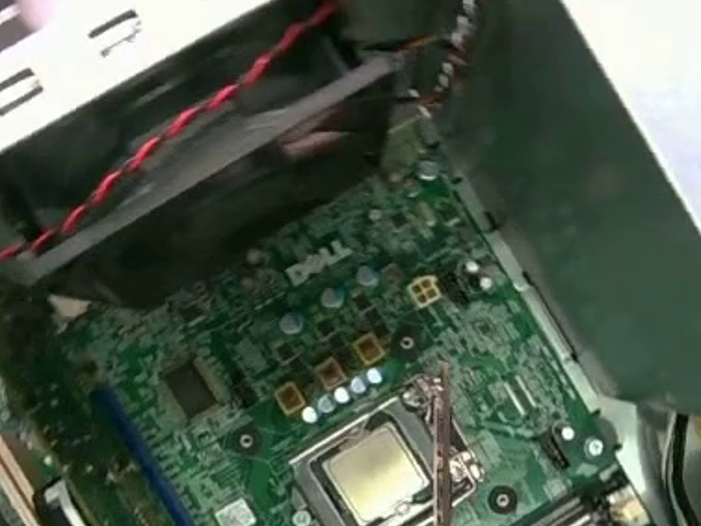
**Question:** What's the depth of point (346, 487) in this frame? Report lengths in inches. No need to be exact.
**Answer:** 11

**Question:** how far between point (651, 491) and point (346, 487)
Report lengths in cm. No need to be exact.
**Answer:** 13

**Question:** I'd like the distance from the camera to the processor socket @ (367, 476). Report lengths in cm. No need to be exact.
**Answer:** 29

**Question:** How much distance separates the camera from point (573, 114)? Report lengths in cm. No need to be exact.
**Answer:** 19

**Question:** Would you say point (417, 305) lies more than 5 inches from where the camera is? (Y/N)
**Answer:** Y

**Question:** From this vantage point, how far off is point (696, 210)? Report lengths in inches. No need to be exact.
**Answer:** 6

